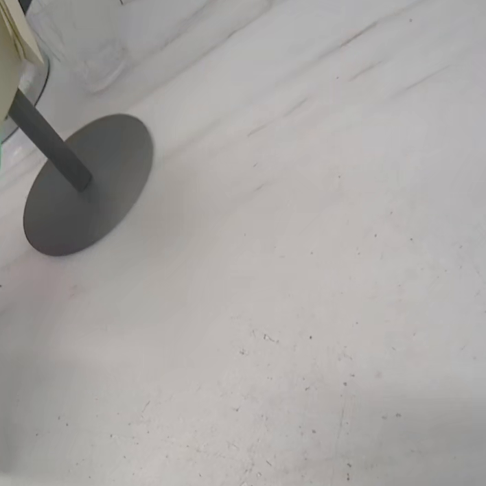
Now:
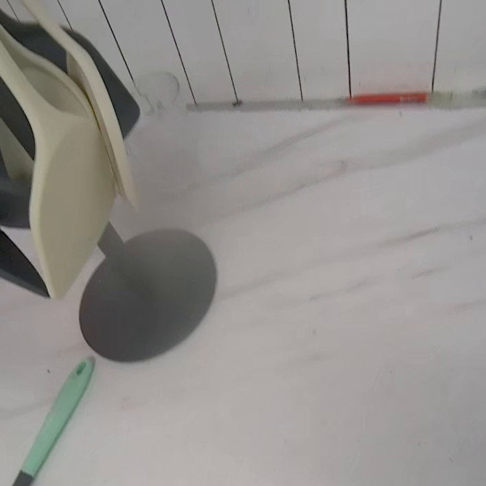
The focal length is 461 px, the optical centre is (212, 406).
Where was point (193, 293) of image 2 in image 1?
[132, 170]
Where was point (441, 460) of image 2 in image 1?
[401, 244]
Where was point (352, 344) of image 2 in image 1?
[296, 163]
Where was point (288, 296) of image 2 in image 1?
[226, 140]
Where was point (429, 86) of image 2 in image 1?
out of view
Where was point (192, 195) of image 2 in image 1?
[123, 81]
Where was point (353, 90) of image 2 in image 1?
out of view
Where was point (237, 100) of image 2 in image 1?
out of view
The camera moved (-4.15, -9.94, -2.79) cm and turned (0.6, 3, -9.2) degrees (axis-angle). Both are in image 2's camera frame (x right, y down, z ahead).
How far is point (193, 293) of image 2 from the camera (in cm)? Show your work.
In image 1: (132, 170)
Lens distortion: small, but non-square pixels can throw off triangulation
Depth ≈ 41.5 cm
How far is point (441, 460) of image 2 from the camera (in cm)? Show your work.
In image 1: (401, 244)
Lens distortion: small, but non-square pixels can throw off triangulation
Depth ≈ 29.8 cm
